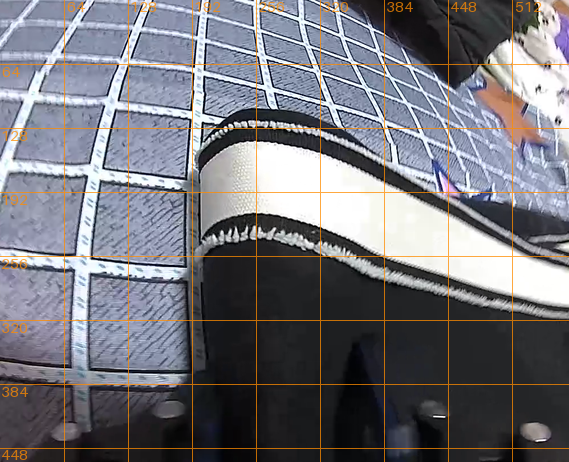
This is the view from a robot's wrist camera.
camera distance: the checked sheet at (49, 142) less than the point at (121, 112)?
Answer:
Yes
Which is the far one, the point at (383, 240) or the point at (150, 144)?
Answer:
The point at (150, 144)
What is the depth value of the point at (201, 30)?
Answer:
Approximately 0.201m
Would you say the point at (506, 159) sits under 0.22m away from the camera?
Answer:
No
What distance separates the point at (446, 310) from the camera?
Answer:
Approximately 0.127m
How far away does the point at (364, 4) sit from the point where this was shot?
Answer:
Approximately 0.335m
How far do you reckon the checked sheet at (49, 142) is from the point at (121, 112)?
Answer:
Approximately 0.037m
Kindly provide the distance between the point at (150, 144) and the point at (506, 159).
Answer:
Approximately 0.372m
